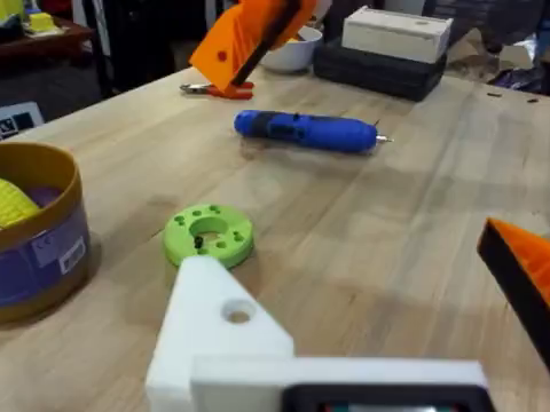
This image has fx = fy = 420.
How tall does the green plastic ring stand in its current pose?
I'd say 22 mm.
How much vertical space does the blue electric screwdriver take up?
I'd say 42 mm.
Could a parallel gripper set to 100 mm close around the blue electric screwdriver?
Yes.
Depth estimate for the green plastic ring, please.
Looks like 399 mm.
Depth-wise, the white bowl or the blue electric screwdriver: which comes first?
The blue electric screwdriver is closer.
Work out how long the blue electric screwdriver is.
I'd guess 235 mm.
